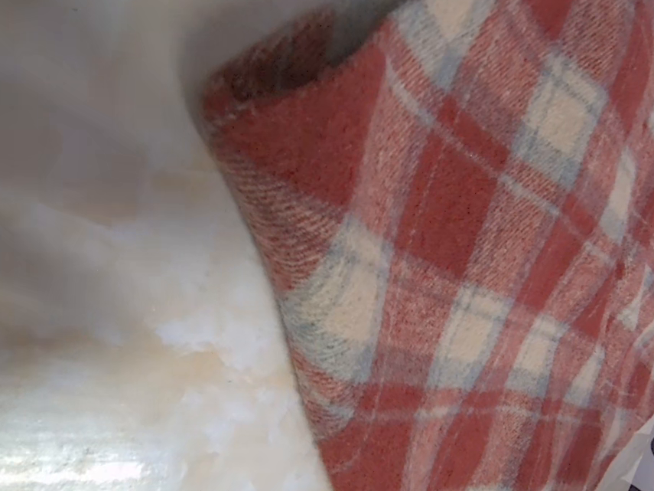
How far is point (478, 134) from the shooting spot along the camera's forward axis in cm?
17.9

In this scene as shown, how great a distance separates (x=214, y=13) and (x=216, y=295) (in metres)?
0.062

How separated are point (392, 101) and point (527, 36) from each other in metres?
0.074

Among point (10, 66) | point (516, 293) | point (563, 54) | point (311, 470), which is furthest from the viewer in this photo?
point (516, 293)

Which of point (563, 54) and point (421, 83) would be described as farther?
point (563, 54)

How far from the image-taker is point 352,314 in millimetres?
156

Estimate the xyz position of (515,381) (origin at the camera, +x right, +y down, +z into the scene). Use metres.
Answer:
(0.094, 0.064, 0.265)

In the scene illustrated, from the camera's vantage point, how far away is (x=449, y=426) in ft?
0.747

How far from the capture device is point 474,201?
7.44 inches

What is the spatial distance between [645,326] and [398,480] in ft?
0.994

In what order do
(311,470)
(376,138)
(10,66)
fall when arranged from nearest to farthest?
(10,66), (376,138), (311,470)

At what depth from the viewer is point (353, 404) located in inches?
6.79

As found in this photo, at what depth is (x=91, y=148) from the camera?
0.097 meters

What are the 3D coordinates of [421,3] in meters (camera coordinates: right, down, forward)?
(0.026, -0.063, 0.146)

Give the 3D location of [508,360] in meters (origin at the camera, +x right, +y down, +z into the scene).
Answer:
(0.085, 0.051, 0.249)

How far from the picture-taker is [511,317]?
0.237 metres

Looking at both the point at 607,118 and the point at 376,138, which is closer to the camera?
the point at 376,138

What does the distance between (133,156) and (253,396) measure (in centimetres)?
7.5

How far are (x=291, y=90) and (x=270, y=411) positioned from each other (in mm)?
88

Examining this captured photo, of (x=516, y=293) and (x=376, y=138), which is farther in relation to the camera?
(x=516, y=293)

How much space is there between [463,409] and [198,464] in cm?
13.5

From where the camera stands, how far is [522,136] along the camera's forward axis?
0.654ft

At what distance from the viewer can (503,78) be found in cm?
18.2
